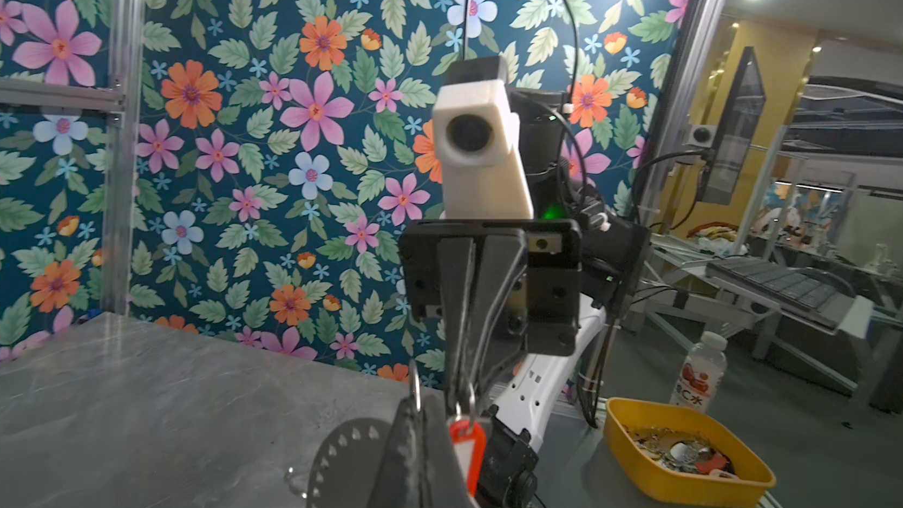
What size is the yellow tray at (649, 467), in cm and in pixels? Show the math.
True size ≈ 26.4 cm
Edges: (608, 445), (769, 468)
Size in the image = √((769 − 608)² + (468 − 445)²) = 163 px
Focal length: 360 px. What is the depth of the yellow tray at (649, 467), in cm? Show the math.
Distance from the camera = focal length × true size ÷ size in the image = 360 × 26.4 ÷ 163 = 58.3 cm
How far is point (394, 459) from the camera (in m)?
0.07
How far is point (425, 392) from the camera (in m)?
0.76
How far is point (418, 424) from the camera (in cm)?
8.0
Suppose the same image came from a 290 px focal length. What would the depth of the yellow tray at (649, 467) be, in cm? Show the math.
Distance from the camera = focal length × true size ÷ size in the image = 290 × 26.4 ÷ 163 = 47.0 cm
